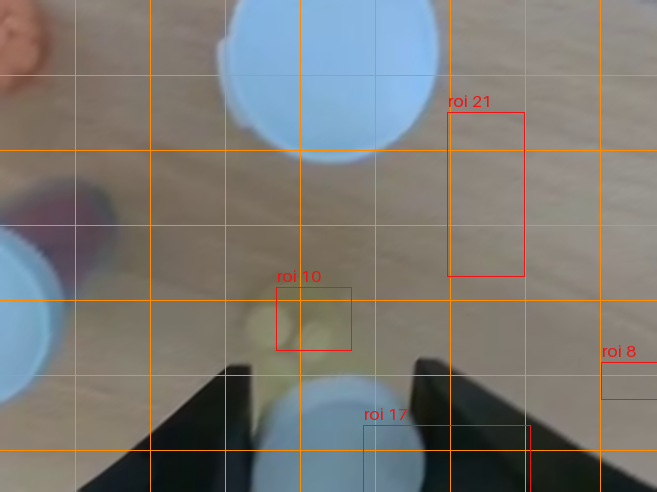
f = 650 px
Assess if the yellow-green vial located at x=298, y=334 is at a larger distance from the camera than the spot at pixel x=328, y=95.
Yes.
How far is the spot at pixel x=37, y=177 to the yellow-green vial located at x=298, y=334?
0.069 m.
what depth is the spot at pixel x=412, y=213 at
0.151 m.
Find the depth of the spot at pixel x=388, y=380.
0.161 m.
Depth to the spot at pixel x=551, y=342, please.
0.165 m.
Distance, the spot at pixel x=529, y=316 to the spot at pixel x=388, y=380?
0.037 m.
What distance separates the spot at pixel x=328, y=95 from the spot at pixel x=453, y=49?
0.071 m.
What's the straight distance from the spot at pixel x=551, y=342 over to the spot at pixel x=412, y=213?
0.050 m.
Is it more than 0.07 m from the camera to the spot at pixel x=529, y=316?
Yes.
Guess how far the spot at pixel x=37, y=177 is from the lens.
0.135 m.
